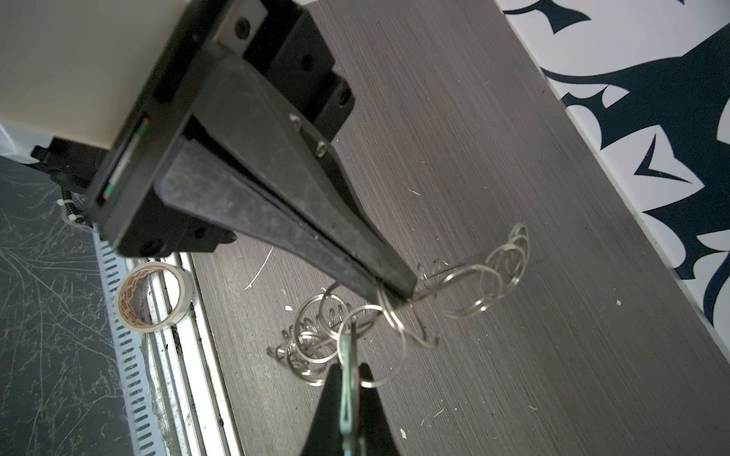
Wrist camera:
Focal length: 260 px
Which is closer to where the photo was taken from, pixel <437, 218> or pixel <161, 192>? pixel <161, 192>
what depth is pixel <49, 435> at
In mm, please. Number only. 337
How far from the camera would you say pixel <206, 94> is? In mm, please. Number only. 69
Is pixel <249, 413> less than 510 mm from the camera? yes
Please compute the straight-line distance between pixel <49, 435> and pixel <227, 433>. In mm, please. Number only. 234
how far away is pixel <227, 433> from the camera in this shot
In mm, please. Number only. 346
